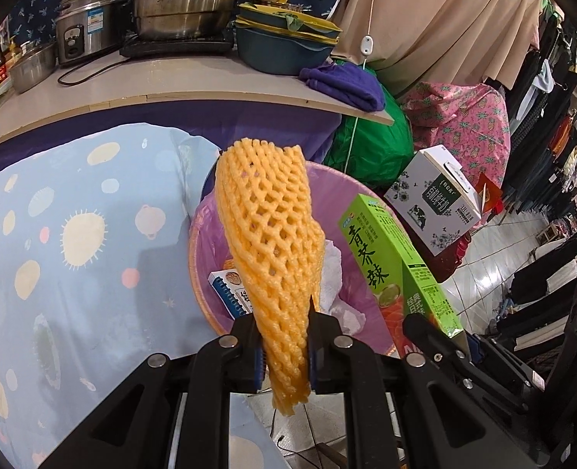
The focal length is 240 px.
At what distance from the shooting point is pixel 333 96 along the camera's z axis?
0.409m

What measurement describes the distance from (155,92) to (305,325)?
0.404 meters

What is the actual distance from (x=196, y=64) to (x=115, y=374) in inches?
21.41

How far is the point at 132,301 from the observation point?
172mm

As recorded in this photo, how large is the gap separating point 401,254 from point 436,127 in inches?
35.16

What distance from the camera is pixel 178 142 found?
0.308 meters

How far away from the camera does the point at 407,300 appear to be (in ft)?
0.483

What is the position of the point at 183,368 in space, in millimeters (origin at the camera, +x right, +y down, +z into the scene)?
(-36, 47, 67)

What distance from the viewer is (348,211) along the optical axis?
21.4 cm

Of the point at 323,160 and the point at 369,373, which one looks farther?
the point at 323,160

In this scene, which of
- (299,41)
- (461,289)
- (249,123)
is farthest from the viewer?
(461,289)

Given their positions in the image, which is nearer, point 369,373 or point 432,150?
point 369,373

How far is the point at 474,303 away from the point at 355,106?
165.0 centimetres

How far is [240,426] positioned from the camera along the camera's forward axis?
0.482 ft

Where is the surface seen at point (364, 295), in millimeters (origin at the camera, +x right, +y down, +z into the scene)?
(107, 85, 316)

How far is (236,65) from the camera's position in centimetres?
40.9

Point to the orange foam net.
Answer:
[270,231]

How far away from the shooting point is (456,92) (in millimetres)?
581
